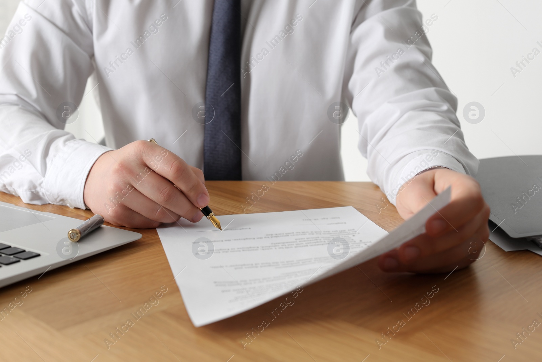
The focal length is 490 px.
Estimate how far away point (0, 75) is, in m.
0.613
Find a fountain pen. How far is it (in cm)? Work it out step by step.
Pixel: (205, 209)
Edge pixels: (150, 138), (221, 229)
Apparent size = sqrt((221 - 150)^2 + (229 - 138)^2) = 115 px
True size ≈ 10.0 cm
Distance = focal length * true size / apparent size = 490 * 10.0 / 115 = 42.6 cm
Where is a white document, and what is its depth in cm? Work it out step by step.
Pixel: (272, 253)
Edge pixels: (175, 274), (448, 201)
Apparent size = sqrt((448 - 175)^2 + (274 - 201)^2) = 283 px
True size ≈ 20.3 cm
Distance = focal length * true size / apparent size = 490 * 20.3 / 283 = 35.1 cm
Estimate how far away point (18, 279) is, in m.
0.309
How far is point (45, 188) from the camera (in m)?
0.484
